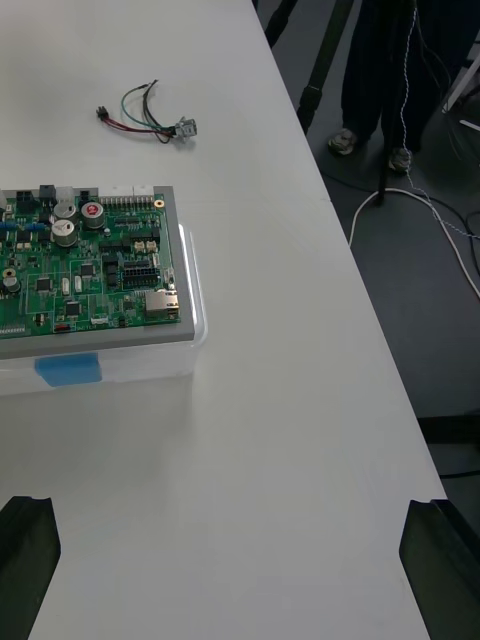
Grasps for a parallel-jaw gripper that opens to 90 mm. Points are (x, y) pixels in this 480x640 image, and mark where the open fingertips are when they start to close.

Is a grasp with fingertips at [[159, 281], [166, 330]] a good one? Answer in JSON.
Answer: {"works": true}

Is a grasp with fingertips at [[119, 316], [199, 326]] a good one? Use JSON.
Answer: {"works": false, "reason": "slips"}

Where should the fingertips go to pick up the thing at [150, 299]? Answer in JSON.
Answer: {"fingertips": [[159, 282], [165, 329]]}

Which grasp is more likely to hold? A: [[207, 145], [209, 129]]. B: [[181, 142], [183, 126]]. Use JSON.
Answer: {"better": "B", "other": "misses"}

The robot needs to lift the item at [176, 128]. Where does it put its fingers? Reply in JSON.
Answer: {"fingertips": [[170, 136], [201, 134]]}

